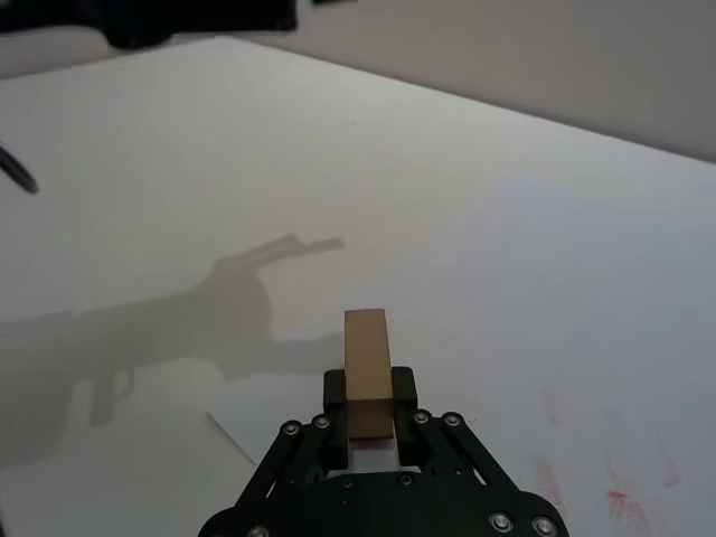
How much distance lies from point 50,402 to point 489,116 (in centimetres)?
43.2

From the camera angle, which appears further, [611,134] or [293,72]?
[293,72]

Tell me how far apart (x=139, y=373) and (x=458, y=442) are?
15.8 centimetres

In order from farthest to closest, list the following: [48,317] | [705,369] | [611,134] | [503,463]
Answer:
[611,134], [48,317], [705,369], [503,463]

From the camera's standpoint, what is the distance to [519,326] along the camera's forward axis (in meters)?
0.239

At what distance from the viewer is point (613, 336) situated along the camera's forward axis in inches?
9.22

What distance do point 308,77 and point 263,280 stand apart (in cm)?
39.7

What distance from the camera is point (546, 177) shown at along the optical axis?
0.360 metres

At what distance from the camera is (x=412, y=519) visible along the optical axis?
9.7 cm

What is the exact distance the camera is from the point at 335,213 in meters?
0.323

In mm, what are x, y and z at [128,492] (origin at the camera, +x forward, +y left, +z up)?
(171, 89, -88)

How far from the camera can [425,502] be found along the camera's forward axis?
4.00 inches

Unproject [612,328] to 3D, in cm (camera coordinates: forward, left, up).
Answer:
(23.8, -14.0, -3.2)

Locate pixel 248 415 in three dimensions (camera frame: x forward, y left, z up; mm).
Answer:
(197, 48, -66)

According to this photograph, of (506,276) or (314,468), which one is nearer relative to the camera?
(314,468)

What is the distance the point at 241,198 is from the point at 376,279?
0.458ft

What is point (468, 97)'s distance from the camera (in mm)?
501

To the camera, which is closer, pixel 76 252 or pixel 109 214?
pixel 76 252

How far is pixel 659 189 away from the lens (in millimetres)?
343

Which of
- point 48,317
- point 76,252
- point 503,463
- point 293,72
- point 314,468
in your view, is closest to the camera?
point 314,468

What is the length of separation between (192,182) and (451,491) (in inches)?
12.88

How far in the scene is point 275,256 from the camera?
0.933 ft

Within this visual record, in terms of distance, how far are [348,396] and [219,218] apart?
8.01 inches
